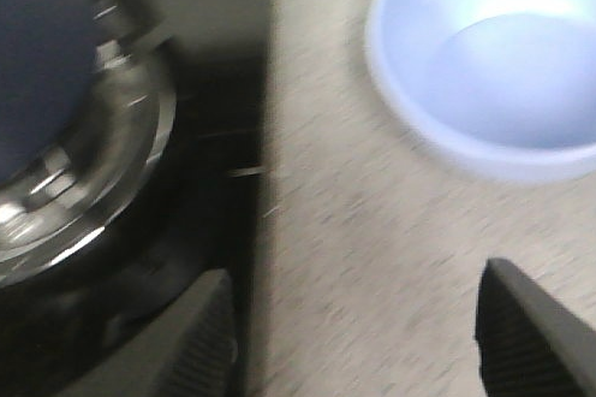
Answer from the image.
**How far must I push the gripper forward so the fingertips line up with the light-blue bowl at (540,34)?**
0.238 m

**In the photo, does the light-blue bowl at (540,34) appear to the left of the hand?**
No

